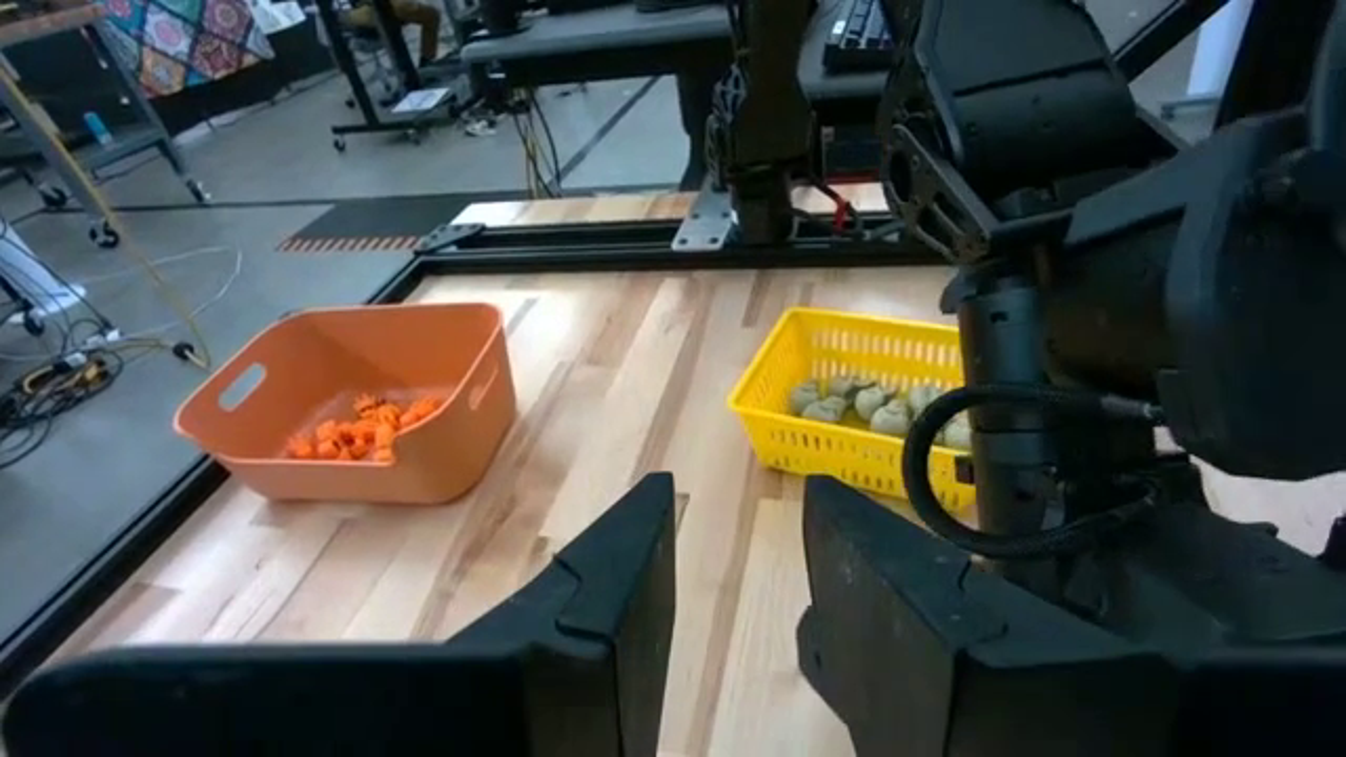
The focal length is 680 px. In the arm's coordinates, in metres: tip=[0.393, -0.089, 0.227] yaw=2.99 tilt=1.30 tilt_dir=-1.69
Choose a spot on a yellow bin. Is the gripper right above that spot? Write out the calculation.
Yellow bin: at (825, 343)
Going straight down, the gripper lands: below the picture
Gap right in the picture ~ 0.070 m
Gap up in the picture ~ 0.321 m
Picture right, in the arm's axes = (cos(yaw), sin(yaw)) = (cos(2.99), sin(2.99)) = (-0.989, 0.151)
Picture up, in the arm's axes = (-sin(yaw), cos(yaw)) = (-0.151, -0.989)
Move = gap right * picture right + gap up * picture up = 0.070 * (-0.989, 0.151) + 0.321 * (-0.151, -0.989) = (-0.118, -0.307) m
New position = tip + move = (0.393, -0.089) + (-0.118, -0.307) = (0.275, -0.396) m
Length of the move = sqrt((-0.118)**2 + (-0.307)**2) = 0.329 m
Lined up (within 0.02 m)? 0.329 >= 0.02, so no
